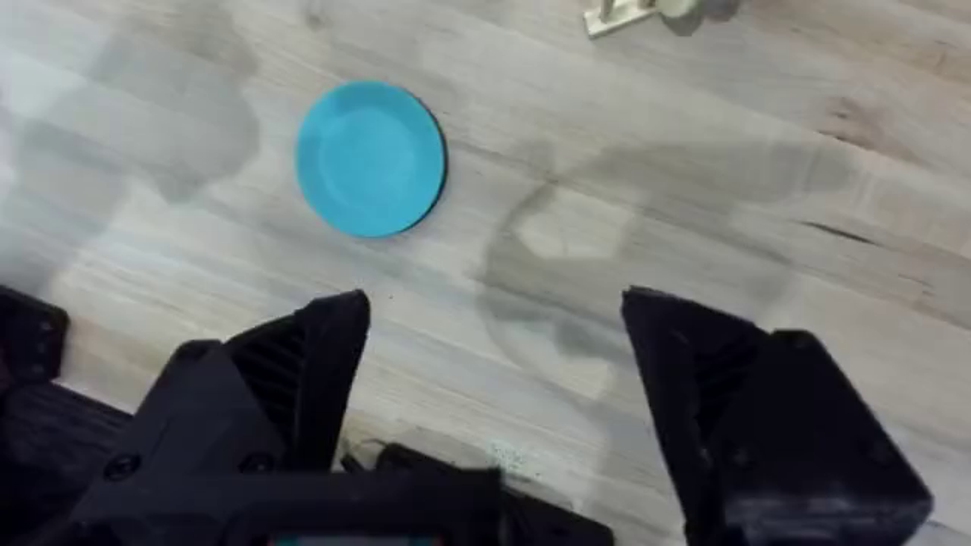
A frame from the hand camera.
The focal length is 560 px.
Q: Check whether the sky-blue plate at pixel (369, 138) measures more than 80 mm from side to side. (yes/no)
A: yes
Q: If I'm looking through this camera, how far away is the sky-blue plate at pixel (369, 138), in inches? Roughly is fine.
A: around 16 in
